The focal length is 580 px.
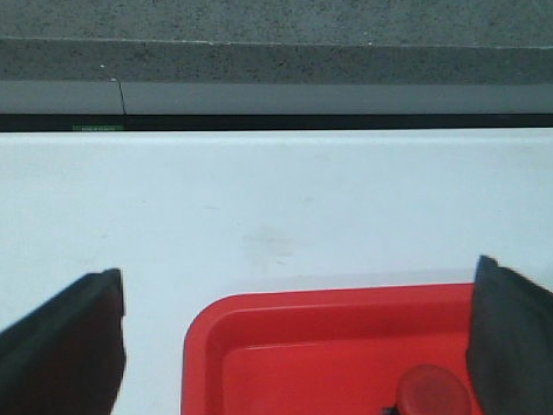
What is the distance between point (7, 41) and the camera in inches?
17.19

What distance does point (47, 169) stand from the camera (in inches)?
18.93

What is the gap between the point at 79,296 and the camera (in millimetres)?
103

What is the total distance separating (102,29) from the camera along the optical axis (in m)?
0.450

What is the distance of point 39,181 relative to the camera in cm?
47.3

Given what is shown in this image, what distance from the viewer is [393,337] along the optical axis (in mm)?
400

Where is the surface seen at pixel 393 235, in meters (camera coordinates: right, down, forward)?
(0.095, 0.022, 0.468)

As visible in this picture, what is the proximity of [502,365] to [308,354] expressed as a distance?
29.7cm

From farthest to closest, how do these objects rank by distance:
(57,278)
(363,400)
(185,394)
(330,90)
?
(330,90) > (57,278) > (363,400) > (185,394)

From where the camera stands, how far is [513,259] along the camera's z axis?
0.467 m

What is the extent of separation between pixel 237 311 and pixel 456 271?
18.3cm

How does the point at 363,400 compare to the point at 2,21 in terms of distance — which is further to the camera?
the point at 2,21

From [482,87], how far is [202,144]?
257mm

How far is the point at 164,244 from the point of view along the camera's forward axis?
44.3 cm

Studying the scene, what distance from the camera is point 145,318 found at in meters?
0.403

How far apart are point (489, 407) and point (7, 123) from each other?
488 millimetres

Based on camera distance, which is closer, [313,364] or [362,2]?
[313,364]

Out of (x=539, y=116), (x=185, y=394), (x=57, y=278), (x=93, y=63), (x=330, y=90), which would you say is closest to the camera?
(x=185, y=394)

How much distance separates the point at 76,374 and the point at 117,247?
1.158 ft

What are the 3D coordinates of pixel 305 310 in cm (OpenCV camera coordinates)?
(1.9, 6.6, 37.9)

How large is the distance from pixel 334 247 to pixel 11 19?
1.003ft

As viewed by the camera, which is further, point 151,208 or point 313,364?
point 151,208

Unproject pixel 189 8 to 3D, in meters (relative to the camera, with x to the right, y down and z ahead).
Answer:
(-0.073, -0.166, 0.478)
